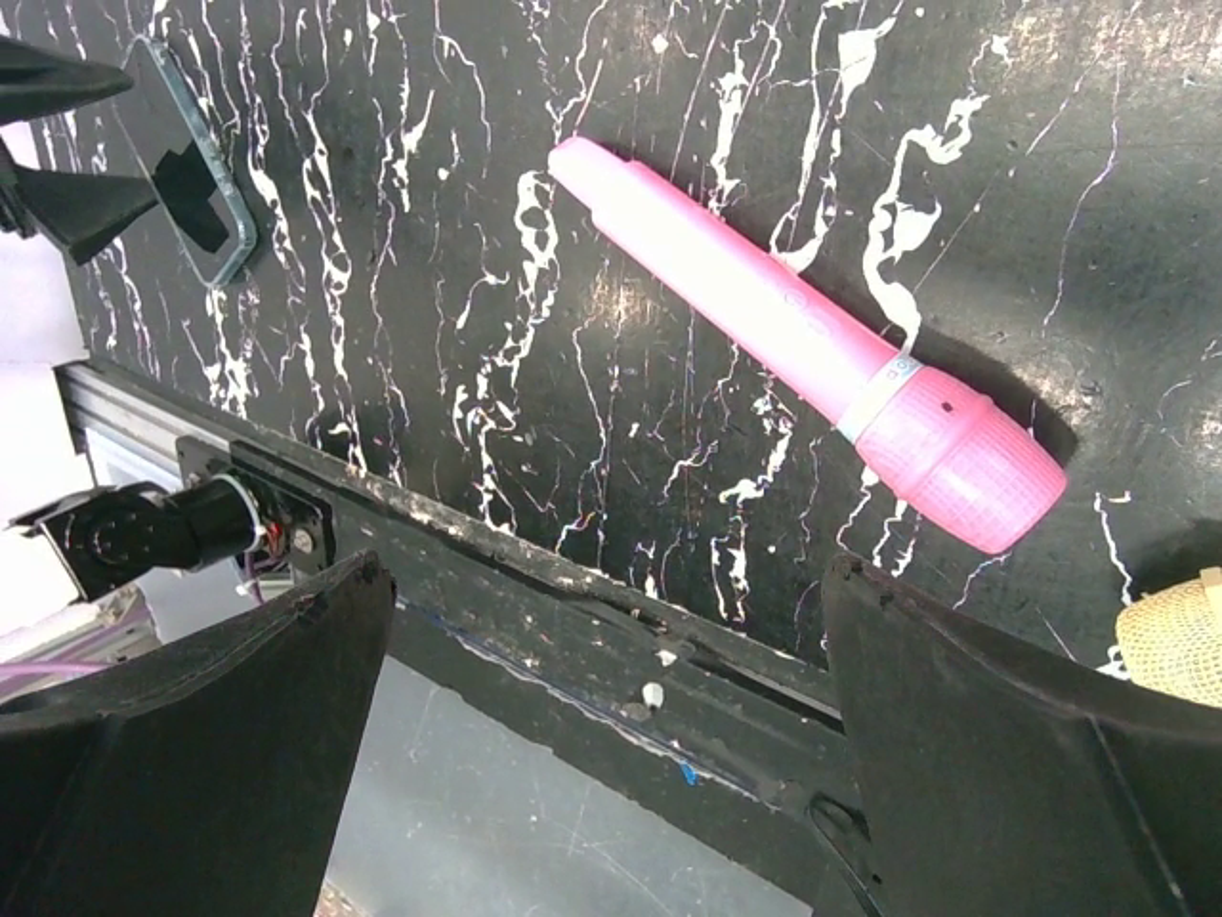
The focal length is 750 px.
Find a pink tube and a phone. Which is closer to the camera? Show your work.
Pink tube: pixel (951, 457), depth ~ 24.4 cm
Phone: pixel (163, 125), depth ~ 50.5 cm
Depths: 24.4 < 50.5
Answer: pink tube
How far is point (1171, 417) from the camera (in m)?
0.242
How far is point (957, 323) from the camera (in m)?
0.269
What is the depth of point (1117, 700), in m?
0.075
